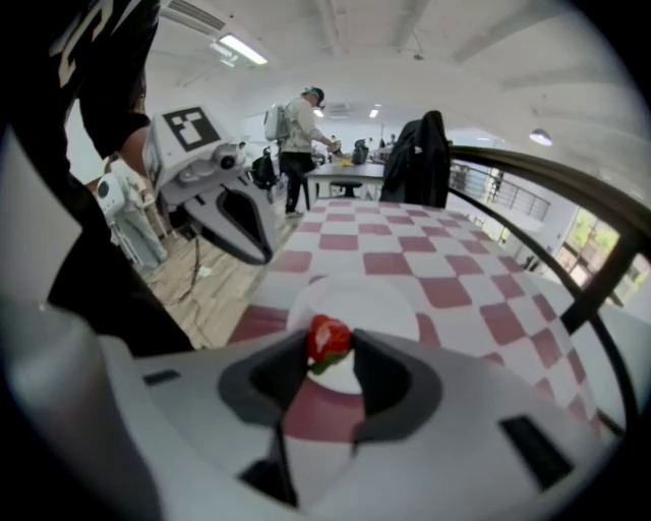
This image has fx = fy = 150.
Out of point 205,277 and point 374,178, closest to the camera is point 374,178.
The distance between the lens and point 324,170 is 51.2 inches.
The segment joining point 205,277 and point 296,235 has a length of 58.5 inches.
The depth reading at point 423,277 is 9.2 inches.
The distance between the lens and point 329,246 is 12.3 inches.
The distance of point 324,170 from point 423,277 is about 54.0 inches.
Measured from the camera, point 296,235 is 13.9 inches away.
